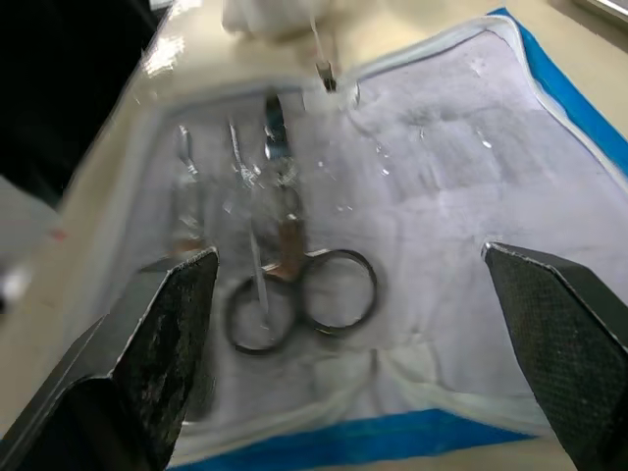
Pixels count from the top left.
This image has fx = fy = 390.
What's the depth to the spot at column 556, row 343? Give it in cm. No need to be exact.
Maybe 7 cm.
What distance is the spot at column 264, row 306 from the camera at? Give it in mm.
Its depth is about 106 mm.
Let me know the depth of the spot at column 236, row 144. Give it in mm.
Roughly 151 mm from the viewpoint.
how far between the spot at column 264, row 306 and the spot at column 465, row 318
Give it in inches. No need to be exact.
Roughly 2 in.
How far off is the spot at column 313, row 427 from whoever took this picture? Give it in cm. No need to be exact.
8 cm from the camera.
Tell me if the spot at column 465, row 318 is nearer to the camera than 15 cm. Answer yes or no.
yes
